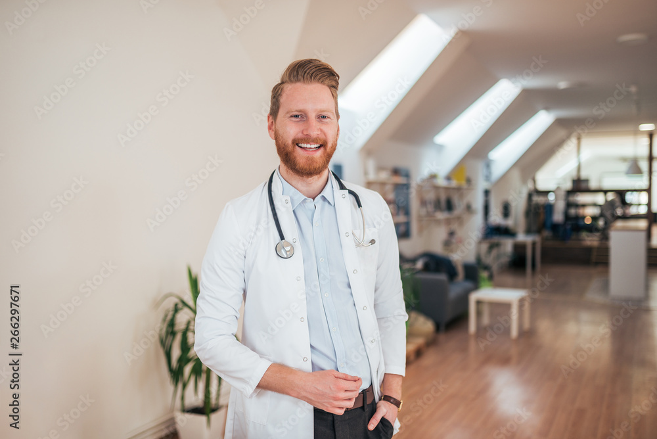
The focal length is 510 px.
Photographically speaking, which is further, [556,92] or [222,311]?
[556,92]

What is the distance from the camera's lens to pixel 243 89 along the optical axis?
147 inches

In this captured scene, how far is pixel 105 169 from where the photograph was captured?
280 cm

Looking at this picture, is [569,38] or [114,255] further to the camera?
[569,38]

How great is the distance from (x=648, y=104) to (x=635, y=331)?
5121 millimetres

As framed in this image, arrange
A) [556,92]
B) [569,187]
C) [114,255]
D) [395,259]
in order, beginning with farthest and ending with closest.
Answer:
[569,187], [556,92], [114,255], [395,259]

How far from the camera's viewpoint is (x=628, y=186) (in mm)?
17219

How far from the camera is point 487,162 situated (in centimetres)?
1095

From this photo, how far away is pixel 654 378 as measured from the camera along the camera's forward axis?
4359mm

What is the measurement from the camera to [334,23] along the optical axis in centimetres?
379

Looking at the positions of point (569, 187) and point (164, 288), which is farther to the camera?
point (569, 187)

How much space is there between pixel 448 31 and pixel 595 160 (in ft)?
48.8

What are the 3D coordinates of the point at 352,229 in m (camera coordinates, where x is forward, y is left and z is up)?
(1.47, -0.07, -0.03)

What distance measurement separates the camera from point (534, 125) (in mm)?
11312

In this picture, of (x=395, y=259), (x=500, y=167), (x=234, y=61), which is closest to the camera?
(x=395, y=259)

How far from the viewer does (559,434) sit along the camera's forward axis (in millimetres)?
3344

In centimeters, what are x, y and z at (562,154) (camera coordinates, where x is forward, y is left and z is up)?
(1527, -707, 195)

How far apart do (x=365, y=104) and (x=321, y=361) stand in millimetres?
4688

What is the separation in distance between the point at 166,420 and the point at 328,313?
7.69 feet

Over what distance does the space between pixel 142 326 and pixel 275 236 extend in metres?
2.02

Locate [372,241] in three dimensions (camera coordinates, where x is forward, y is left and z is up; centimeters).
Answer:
(149, -13, -6)

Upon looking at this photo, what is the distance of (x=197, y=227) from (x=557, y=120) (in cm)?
988

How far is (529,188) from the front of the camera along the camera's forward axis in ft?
47.1
